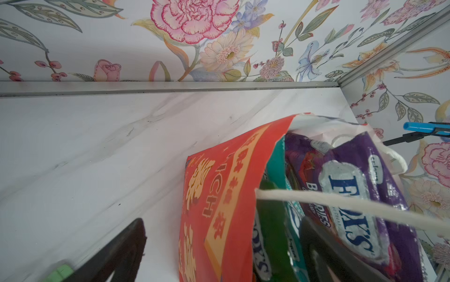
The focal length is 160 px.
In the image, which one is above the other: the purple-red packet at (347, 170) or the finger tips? the purple-red packet at (347, 170)
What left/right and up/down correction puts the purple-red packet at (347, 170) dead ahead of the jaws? 4.2 in to the right; 0.2 in up
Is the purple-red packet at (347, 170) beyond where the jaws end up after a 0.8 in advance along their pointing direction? yep
